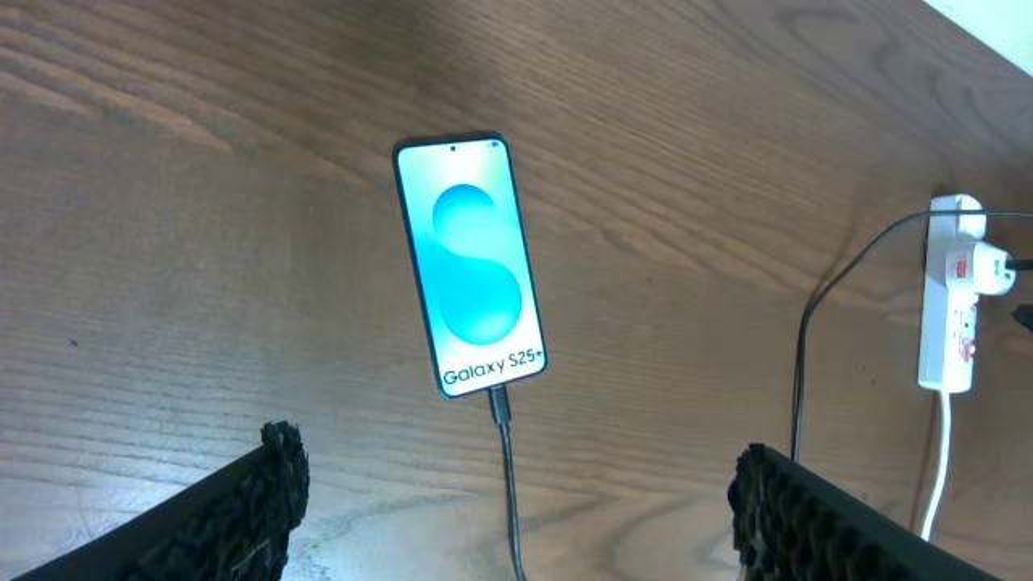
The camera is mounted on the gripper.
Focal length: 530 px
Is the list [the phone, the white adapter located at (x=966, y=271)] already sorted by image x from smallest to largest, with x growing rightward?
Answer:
yes
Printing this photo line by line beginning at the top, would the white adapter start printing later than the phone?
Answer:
yes
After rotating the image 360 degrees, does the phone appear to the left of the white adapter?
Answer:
yes
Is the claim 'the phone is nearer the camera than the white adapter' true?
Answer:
yes
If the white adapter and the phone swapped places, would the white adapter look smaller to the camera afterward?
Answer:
no
